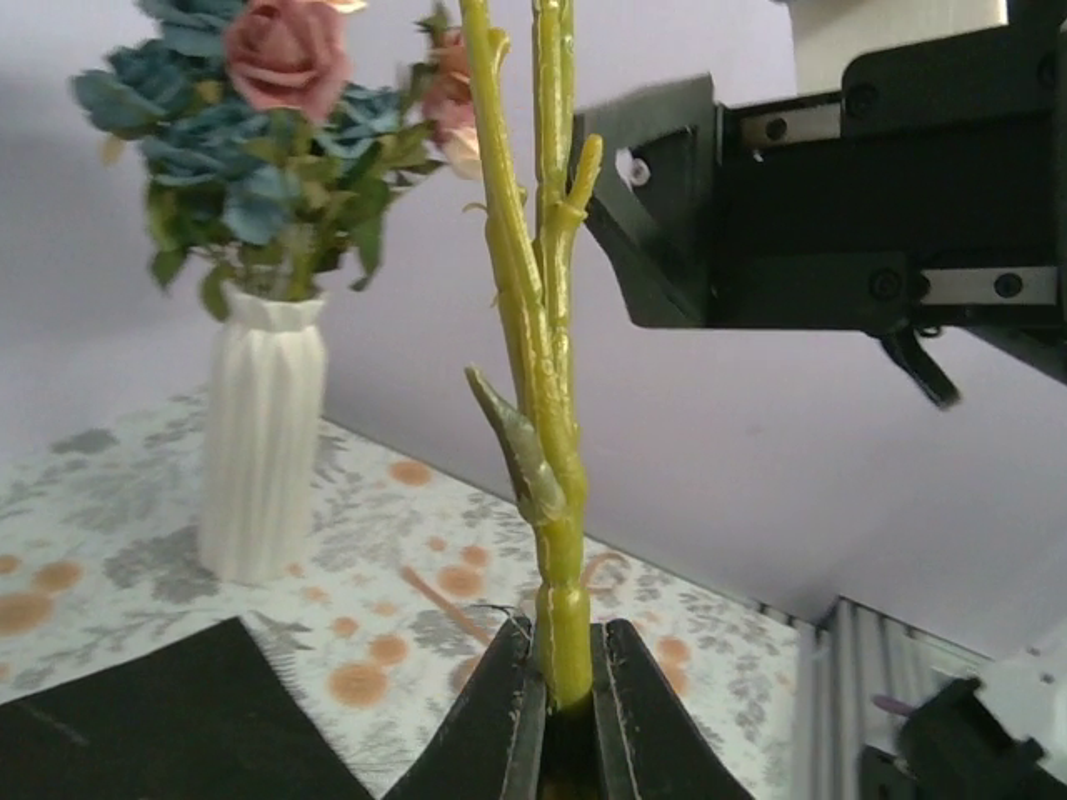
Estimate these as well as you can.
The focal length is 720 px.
In a smallest-to-largest lineup, would putting the blue bloom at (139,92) before the vase be a mistake?

No

If only the left half of the picture were kept, would the blue bloom be cropped out?

No

If someone wrote a minus sign in front of their answer for the length of the vase minus the length of the blue bloom, did they err?

Yes

Suppose the picture is rotated 270 degrees clockwise. Is the blue bloom then in the top or bottom half?

Bottom

If a waterline drawn on the image rose steadily from its bottom edge, which of the blue bloom or the vase would it reach first?

The vase

If I pad the canvas so the vase ends up centred, which side needs the extra padding, right or left?

Left

